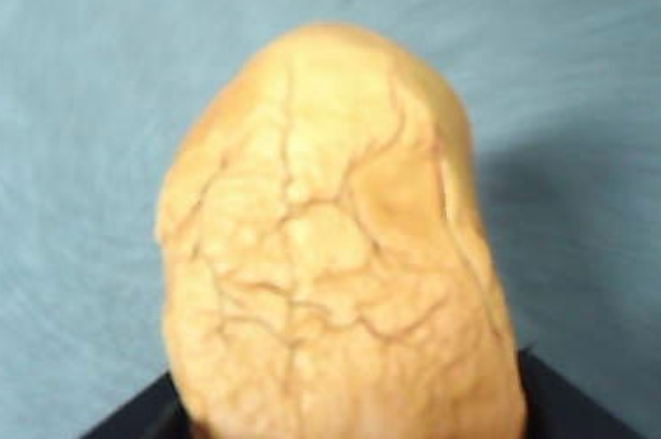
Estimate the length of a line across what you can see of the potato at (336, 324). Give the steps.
Actual size ≈ 4.3 cm
Endpoints: (169, 356), (501, 294)
Size in the image = sqrt((501 - 169)^2 + (356 - 294)^2) = 338 px
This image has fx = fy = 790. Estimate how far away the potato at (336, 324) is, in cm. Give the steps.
Distance from the camera = focal length * actual size / size in the image = 790 * 4.3 / 338 = 10.1 cm
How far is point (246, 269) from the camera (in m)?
0.10
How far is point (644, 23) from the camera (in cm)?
20.4
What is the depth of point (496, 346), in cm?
10.0
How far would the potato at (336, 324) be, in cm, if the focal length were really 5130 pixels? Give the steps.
Distance from the camera = focal length * actual size / size in the image = 5130 * 4.3 / 338 = 65.3 cm
